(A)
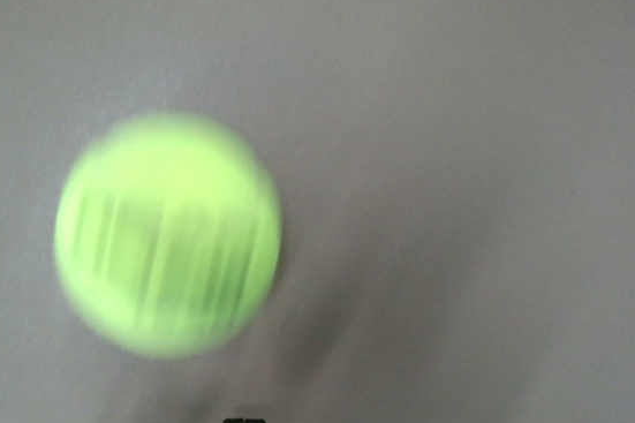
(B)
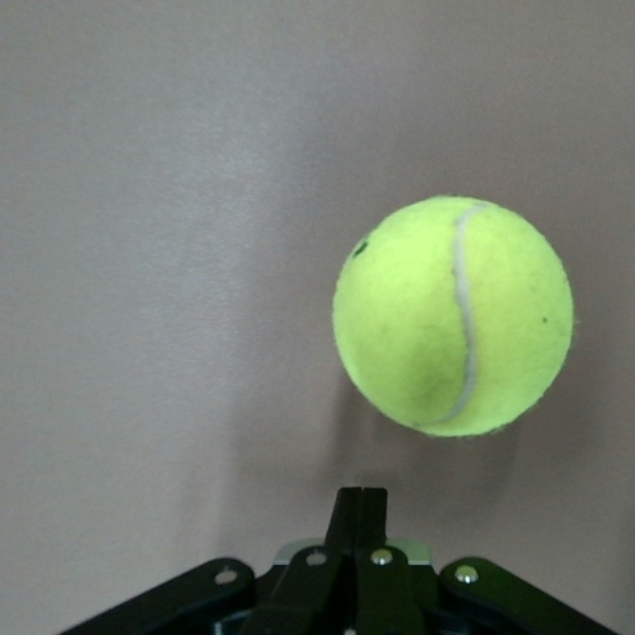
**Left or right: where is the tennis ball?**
right

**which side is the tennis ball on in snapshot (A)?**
left

